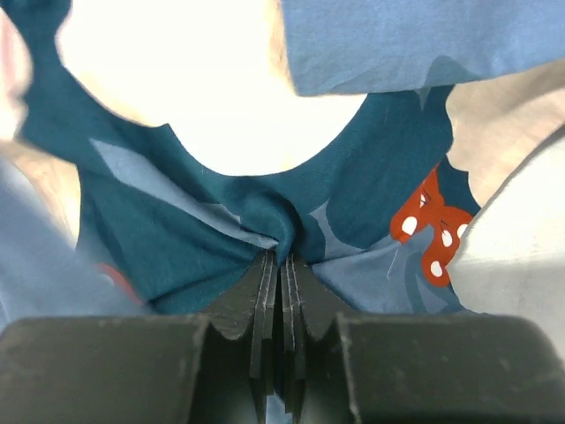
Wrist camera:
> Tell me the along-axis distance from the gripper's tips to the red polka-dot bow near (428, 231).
Approximately 0.023 m.
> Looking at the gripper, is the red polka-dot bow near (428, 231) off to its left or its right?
Right.
